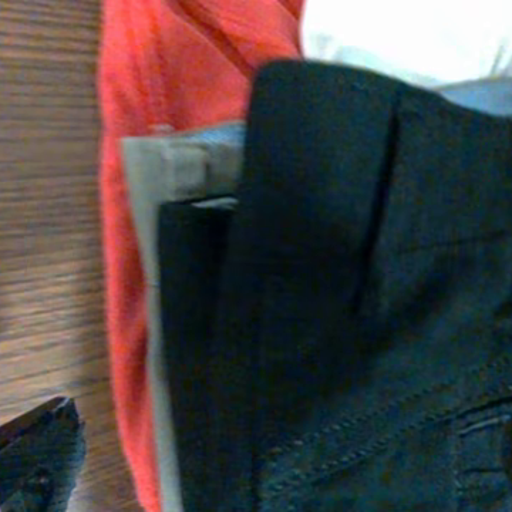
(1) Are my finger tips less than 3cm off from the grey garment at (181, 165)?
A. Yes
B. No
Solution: B. No
